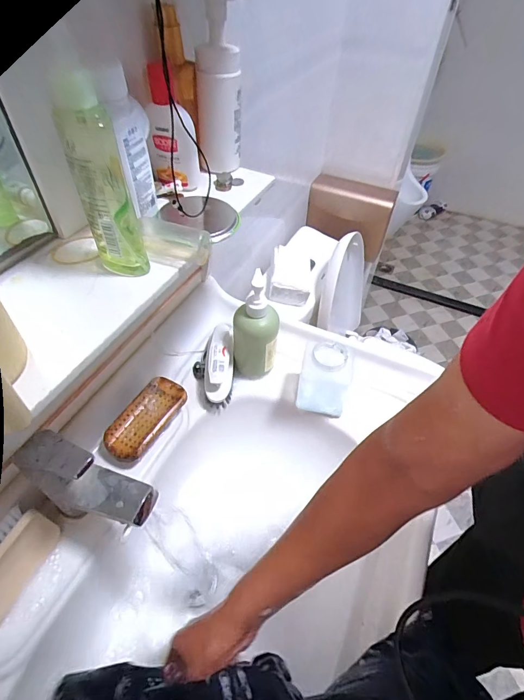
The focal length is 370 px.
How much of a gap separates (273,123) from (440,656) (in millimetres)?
878

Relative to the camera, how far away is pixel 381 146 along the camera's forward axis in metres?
1.180

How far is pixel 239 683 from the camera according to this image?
0.357 metres

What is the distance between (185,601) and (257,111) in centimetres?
82.3

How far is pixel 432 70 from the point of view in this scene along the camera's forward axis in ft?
3.247

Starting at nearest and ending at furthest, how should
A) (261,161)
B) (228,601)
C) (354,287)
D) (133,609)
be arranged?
(228,601) → (133,609) → (261,161) → (354,287)

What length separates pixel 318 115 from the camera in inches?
37.37

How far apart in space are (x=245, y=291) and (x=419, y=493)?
673 millimetres

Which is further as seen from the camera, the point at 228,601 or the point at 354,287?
the point at 354,287

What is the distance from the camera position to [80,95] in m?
0.241

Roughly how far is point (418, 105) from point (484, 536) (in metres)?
1.174

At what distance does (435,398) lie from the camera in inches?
11.40

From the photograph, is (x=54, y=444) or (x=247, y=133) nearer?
(x=54, y=444)

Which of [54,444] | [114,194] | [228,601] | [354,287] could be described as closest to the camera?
[114,194]

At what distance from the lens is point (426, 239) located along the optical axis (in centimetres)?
252.4

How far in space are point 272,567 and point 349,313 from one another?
0.950m

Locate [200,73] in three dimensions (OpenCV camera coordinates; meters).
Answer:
(-0.065, -0.293, 0.398)

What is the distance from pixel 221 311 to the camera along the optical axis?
0.677 metres

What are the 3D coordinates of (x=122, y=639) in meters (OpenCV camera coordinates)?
(-0.183, 0.378, 0.490)

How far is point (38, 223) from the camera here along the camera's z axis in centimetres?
38.3

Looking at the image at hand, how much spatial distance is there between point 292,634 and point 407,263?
2243mm

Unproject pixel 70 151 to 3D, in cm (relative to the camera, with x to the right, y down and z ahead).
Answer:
(-13.5, -14.0, 26.4)

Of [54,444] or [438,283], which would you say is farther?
[438,283]
